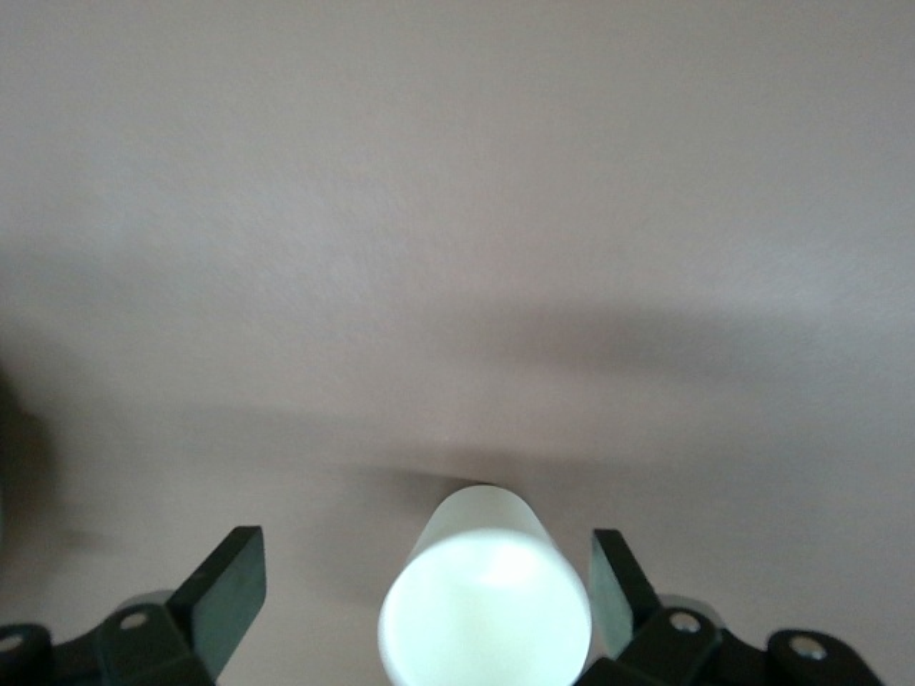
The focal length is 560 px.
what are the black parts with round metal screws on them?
they're the gripper's fingers.
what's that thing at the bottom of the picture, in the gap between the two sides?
it looks like a plain white cup or cylinder.
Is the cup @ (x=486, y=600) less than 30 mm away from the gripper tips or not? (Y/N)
N.
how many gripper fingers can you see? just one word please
two
